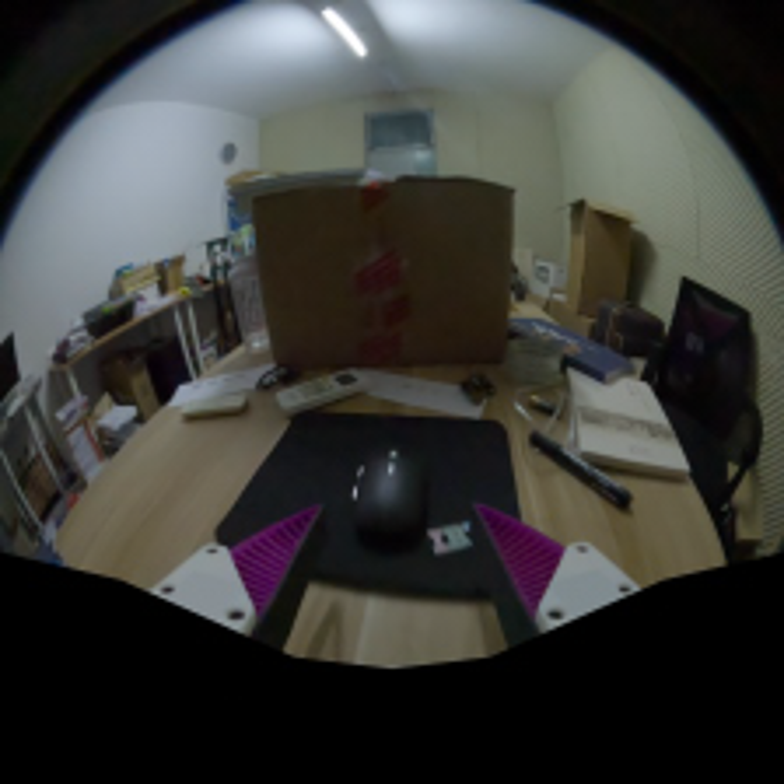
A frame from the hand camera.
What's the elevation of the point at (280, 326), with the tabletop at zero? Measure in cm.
8.6

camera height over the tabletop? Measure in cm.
21.7

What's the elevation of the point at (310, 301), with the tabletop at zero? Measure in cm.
12.3

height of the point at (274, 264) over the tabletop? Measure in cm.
19.1

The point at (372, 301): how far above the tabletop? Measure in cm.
11.7

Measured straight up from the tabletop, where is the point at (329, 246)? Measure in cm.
20.9

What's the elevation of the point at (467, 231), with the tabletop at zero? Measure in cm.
22.8

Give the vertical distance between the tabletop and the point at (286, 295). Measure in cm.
13.8

